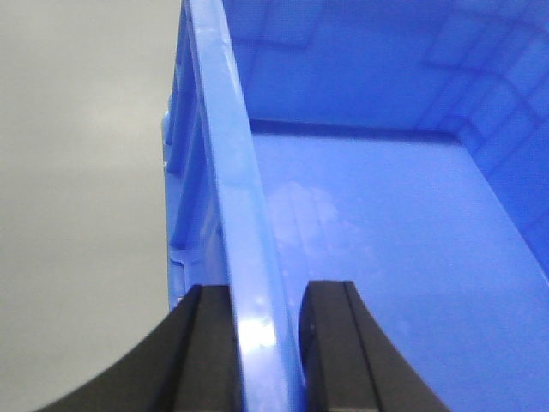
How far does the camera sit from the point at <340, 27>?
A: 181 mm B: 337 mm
B: 337 mm
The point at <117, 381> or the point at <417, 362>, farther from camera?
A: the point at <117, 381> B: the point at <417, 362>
B: the point at <417, 362>
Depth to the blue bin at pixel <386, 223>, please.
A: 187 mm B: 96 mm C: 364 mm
C: 364 mm
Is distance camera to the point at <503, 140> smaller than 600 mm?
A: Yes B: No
A: Yes
